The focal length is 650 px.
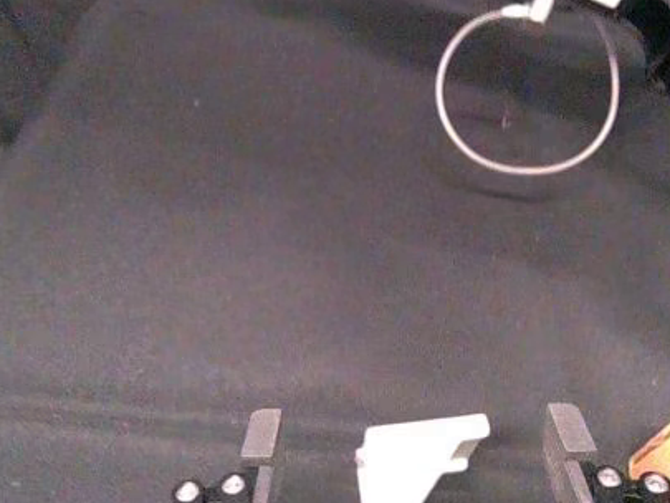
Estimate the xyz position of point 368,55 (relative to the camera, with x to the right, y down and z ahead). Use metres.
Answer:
(0.019, -0.112, 0.363)

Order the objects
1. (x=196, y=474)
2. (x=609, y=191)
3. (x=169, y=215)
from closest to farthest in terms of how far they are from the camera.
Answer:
(x=196, y=474) < (x=169, y=215) < (x=609, y=191)

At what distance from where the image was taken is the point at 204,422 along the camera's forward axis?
0.238 m

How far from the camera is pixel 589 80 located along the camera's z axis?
37.1 cm

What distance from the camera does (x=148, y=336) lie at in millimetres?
254

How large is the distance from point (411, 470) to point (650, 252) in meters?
0.177

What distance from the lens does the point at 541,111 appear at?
1.149ft

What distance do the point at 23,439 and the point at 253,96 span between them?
0.188m

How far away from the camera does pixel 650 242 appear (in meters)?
0.307

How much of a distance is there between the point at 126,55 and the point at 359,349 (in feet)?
0.667

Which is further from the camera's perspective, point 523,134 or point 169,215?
point 523,134

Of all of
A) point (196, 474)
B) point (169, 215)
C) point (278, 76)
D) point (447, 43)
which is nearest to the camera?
point (196, 474)

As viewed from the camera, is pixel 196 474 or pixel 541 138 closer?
pixel 196 474

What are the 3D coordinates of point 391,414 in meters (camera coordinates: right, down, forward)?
(0.021, 0.060, 0.246)

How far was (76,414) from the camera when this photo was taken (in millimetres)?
235

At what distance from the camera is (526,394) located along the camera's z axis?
25.6 centimetres

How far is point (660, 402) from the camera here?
25.9cm

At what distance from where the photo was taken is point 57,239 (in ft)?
0.899

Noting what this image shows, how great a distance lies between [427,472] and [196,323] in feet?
0.355

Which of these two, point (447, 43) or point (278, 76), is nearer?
point (278, 76)

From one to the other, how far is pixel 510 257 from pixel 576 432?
130 mm

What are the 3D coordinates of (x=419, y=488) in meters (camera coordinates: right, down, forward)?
(0.025, 0.070, 0.196)

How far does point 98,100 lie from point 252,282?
130 mm
